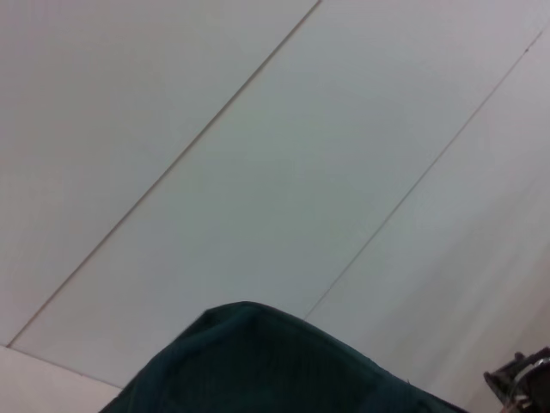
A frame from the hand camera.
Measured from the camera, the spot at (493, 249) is 43.6 inches away.
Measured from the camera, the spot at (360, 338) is 36.0 inches away.
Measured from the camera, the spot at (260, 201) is 23.4 inches away.
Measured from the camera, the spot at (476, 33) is 27.8 inches away.
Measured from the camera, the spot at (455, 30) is 26.5 inches away.
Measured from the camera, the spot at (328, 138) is 24.3 inches away.
